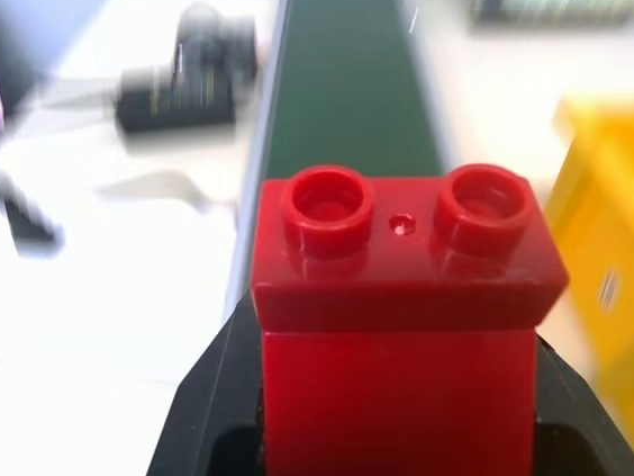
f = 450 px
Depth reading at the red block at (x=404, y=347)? 2.3 inches
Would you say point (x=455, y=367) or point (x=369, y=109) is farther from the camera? point (x=369, y=109)
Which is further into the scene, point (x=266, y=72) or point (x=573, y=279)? point (x=266, y=72)
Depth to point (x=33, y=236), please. 10.3 inches
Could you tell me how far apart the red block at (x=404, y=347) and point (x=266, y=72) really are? 11.1 inches
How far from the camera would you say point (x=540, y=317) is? 2.3 inches
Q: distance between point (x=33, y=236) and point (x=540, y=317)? 11.2 inches
